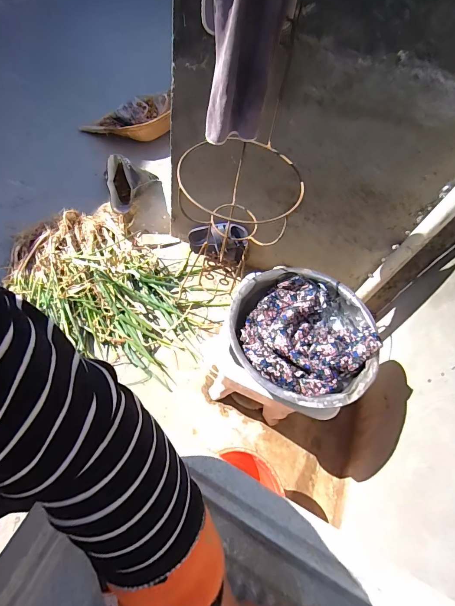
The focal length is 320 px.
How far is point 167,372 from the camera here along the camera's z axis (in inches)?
47.96

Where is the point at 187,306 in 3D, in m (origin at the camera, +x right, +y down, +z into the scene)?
(-0.171, 0.002, 1.338)

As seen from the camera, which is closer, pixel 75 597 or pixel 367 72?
pixel 75 597

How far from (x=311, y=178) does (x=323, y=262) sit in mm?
418

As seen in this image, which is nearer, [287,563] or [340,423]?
[287,563]

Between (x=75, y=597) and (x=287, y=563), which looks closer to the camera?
(x=75, y=597)

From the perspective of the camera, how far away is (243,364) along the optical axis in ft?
2.595

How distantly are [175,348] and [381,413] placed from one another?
2.359 ft

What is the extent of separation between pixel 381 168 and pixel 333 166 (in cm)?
12.9

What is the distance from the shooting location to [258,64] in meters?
0.630

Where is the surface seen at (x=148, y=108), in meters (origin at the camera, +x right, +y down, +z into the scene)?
(-0.541, -1.329, 1.968)

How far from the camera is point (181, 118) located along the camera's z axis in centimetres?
100.1

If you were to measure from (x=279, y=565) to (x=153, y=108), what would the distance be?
2.338m

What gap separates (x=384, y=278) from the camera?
1.185 metres

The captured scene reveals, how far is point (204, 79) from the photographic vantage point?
0.861 metres

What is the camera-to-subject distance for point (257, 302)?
0.918m

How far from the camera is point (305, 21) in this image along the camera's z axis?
0.629 meters

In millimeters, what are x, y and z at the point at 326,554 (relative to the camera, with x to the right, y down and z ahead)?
(90, 228, 345)

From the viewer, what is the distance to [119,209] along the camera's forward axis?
1473 millimetres

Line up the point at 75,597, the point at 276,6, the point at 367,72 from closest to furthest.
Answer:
the point at 75,597 → the point at 276,6 → the point at 367,72

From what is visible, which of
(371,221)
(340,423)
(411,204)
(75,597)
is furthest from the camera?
(340,423)

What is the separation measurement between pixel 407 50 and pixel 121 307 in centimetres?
116.9

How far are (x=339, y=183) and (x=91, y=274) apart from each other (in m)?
0.973
